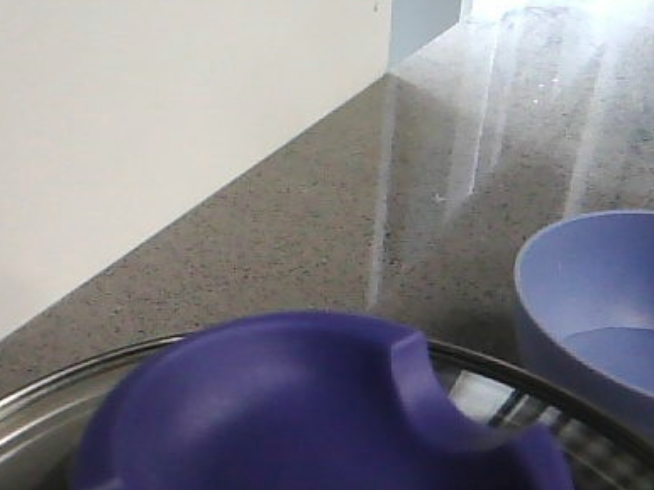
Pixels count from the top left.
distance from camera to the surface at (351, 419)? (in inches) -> 4.5 inches.
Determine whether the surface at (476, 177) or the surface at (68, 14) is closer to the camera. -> The surface at (68, 14).
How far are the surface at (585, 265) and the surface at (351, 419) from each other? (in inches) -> 13.1 inches.
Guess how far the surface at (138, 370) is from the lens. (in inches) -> 4.4 inches.
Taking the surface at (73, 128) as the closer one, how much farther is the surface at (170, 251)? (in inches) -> 2.7 inches.
